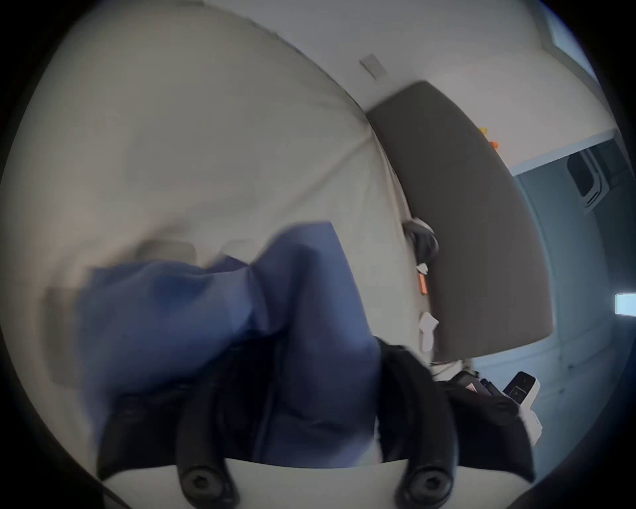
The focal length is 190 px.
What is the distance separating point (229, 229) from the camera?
161 mm

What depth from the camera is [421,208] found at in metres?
0.693

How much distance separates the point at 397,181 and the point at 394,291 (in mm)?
608

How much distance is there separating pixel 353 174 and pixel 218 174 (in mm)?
327

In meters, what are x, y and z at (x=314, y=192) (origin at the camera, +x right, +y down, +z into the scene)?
(-0.006, -0.096, 0.276)

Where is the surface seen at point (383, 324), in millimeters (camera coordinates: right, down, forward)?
(121, 128, 320)

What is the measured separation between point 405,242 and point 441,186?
1.113 feet

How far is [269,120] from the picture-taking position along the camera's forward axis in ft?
0.817

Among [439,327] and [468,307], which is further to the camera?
[439,327]

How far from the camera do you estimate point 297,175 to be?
258 millimetres

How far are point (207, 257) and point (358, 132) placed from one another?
71.2 centimetres

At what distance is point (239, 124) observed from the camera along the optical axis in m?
0.203

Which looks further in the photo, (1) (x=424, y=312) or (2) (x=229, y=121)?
(1) (x=424, y=312)

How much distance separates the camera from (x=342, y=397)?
0.238ft

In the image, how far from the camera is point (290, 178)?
244 mm

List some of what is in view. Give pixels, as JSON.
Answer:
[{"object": "blue shirt", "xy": [219, 323]}]

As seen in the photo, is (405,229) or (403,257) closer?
(403,257)

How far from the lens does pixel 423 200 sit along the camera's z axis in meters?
0.688
